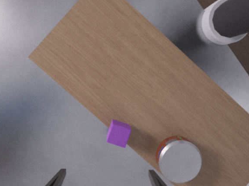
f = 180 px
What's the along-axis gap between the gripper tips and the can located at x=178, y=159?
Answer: Something like 19.4 cm.
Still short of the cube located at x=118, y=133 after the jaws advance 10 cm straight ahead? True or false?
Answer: True
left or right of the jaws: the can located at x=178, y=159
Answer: My answer: right.
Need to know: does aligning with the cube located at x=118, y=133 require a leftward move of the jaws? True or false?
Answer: False
